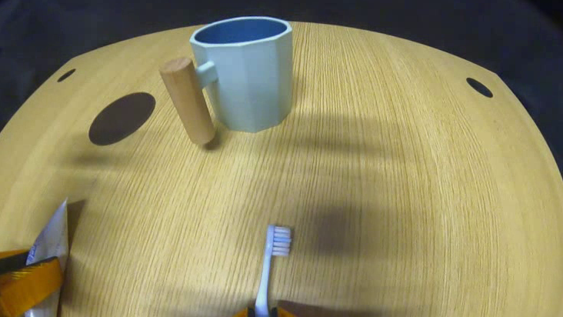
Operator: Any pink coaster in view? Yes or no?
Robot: No
